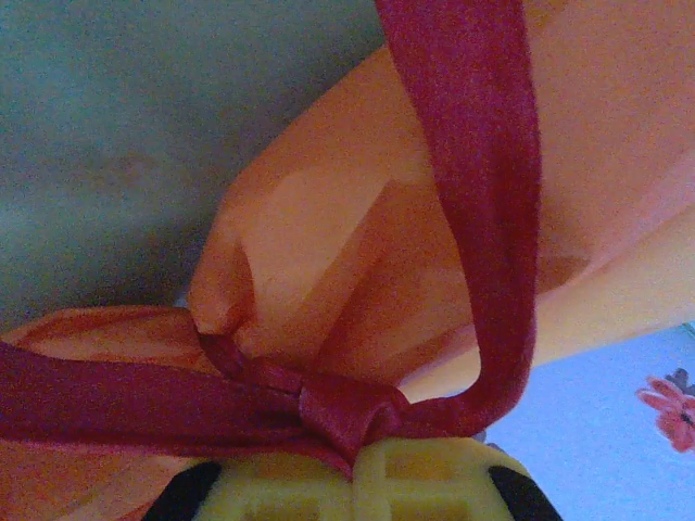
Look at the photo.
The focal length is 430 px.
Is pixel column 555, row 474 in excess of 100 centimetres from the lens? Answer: no
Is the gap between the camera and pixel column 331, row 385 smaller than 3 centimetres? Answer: no
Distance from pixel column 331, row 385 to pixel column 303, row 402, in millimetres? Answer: Close to 7 millimetres.
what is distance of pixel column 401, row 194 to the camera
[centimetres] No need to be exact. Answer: Its depth is about 6 centimetres.
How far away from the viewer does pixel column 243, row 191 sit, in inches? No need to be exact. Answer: Estimated at 3 inches.
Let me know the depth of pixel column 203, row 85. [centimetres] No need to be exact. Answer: Somewhere near 8 centimetres.
